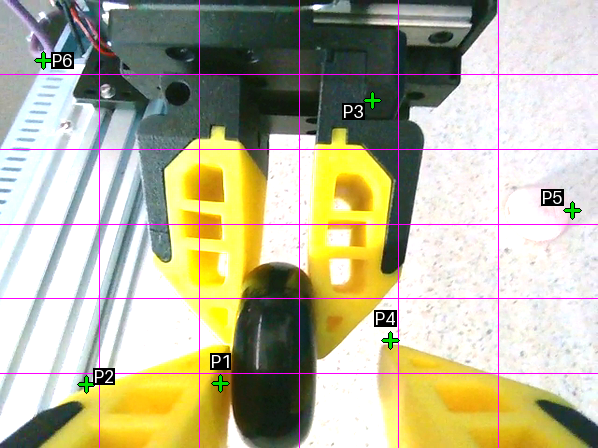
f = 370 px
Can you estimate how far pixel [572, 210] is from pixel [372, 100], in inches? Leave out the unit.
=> 12.7
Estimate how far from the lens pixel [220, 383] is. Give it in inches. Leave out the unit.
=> 3.1
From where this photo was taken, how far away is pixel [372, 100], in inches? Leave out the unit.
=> 3.4
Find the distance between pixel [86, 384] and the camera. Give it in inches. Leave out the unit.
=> 9.9
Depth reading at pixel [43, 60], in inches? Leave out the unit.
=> 15.0
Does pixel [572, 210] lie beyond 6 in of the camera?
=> yes
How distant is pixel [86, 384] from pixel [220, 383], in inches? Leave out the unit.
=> 9.0
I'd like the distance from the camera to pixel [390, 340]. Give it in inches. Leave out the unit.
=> 10.6
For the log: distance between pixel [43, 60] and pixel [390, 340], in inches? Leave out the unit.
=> 17.3
